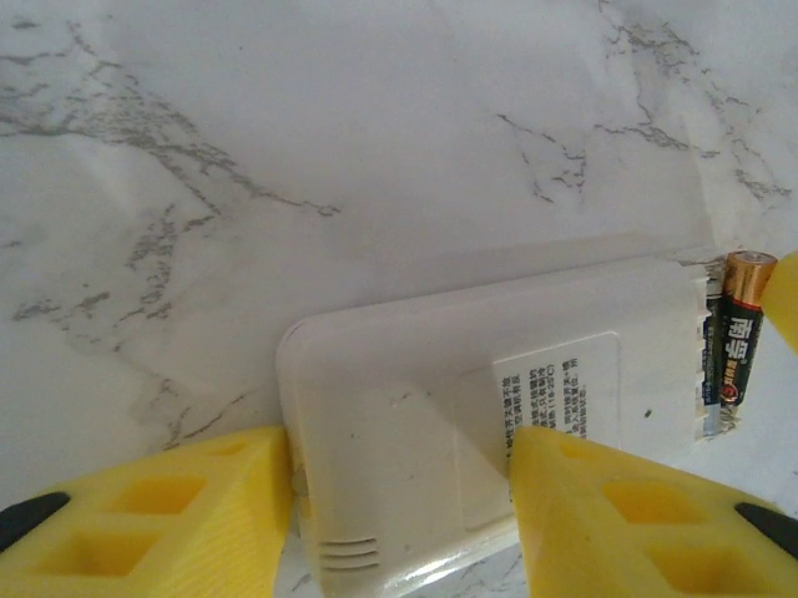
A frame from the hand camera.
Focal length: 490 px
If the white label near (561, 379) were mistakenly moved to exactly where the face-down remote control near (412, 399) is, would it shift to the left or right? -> left
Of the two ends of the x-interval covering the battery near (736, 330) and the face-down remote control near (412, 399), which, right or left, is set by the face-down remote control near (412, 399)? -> left
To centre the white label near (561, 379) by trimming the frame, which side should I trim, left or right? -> left
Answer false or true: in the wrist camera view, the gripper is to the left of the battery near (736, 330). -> true
